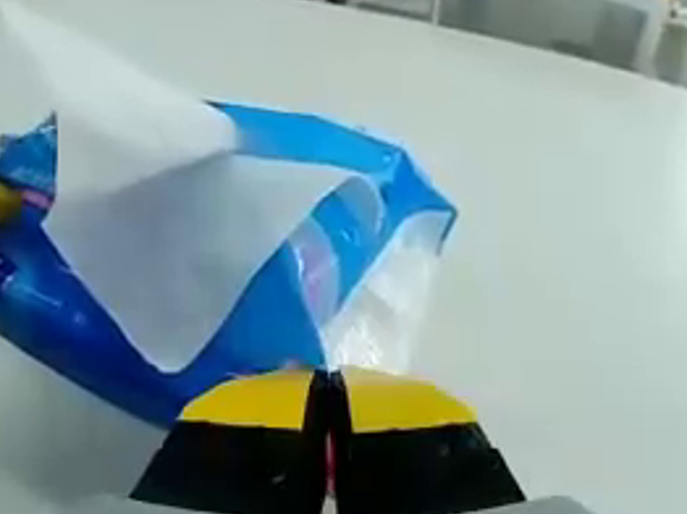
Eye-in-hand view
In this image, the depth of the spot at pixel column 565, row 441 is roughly 20.9 cm.
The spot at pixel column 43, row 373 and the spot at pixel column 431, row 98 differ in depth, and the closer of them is the spot at pixel column 43, row 373.
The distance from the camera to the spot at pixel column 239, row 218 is 13.1 cm.
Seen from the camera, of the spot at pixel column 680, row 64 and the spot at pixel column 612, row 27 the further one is the spot at pixel column 680, row 64.
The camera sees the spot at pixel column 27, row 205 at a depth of 14.3 cm.
